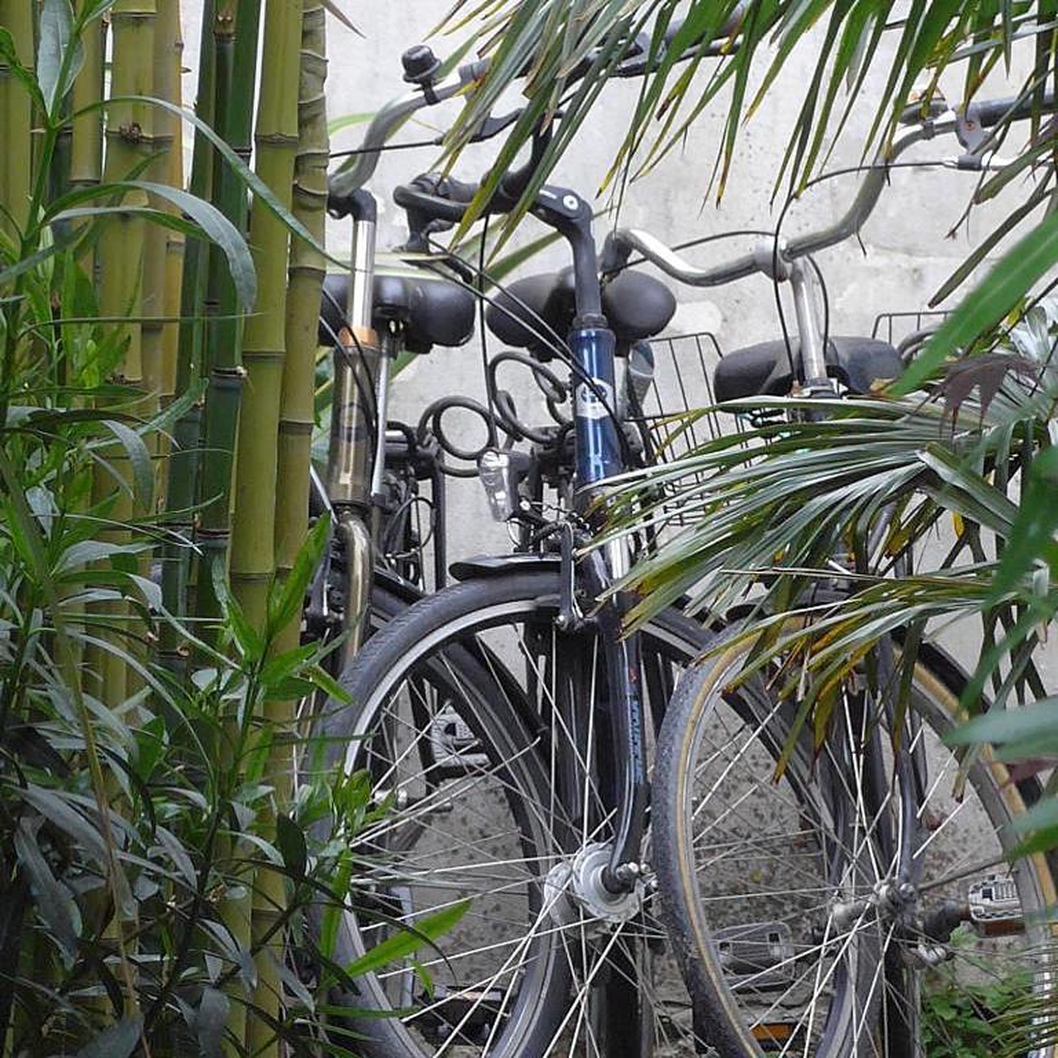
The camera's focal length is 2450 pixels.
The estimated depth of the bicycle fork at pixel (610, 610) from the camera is 2.87 metres.
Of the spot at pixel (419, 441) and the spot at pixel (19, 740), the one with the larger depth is the spot at pixel (419, 441).
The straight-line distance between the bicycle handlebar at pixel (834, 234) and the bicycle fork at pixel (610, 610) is 0.52 metres.
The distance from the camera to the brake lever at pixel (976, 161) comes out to 2.70 metres.
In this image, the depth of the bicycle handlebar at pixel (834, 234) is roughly 2.91 metres.
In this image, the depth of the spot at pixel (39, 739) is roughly 1.77 metres.
